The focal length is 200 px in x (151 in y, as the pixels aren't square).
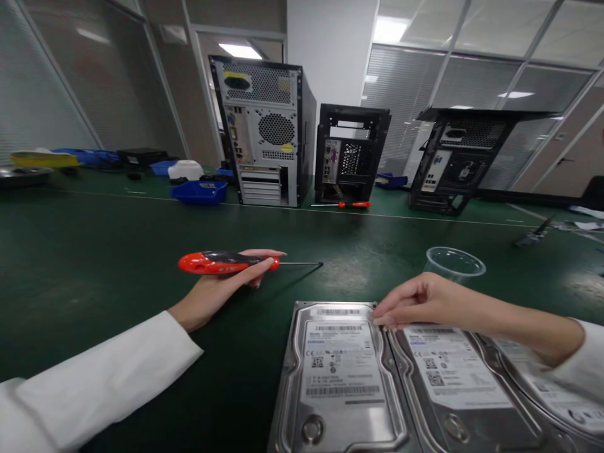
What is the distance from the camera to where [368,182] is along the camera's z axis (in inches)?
24.16

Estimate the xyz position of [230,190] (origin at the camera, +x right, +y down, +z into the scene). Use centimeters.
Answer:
(-23.6, -16.3, 72.6)

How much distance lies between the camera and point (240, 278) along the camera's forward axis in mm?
230

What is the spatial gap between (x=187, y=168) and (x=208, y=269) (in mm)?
852

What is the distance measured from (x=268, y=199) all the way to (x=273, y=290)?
1.363 ft

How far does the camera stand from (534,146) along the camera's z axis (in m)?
2.732

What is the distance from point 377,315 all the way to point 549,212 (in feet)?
3.600

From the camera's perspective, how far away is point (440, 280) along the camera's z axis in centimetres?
17.9

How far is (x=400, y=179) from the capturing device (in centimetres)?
92.0

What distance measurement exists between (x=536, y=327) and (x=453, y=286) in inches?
2.48

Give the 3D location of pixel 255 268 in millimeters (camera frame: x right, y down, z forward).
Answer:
(-50, 64, 236)

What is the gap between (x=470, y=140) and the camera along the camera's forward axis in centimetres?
46.1

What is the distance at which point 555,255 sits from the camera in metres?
0.457

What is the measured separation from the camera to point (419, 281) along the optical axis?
18.9 cm

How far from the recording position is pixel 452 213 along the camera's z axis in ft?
1.933

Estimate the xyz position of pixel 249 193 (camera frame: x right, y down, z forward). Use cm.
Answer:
(-15.2, -13.2, 62.6)

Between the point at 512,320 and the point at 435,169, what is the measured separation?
57.7 cm
